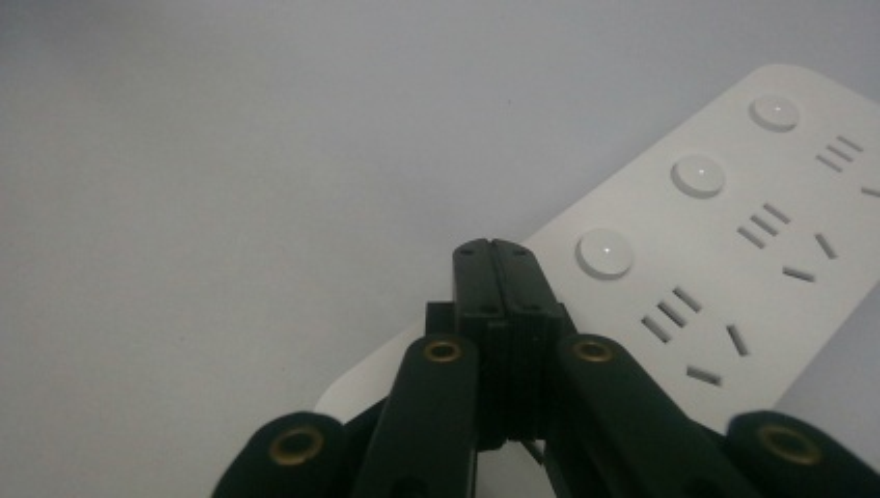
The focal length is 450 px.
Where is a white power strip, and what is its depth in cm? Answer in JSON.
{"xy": [710, 262], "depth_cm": 12.3}
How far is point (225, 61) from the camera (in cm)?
21.0
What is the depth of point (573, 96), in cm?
19.9
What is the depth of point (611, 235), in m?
0.13
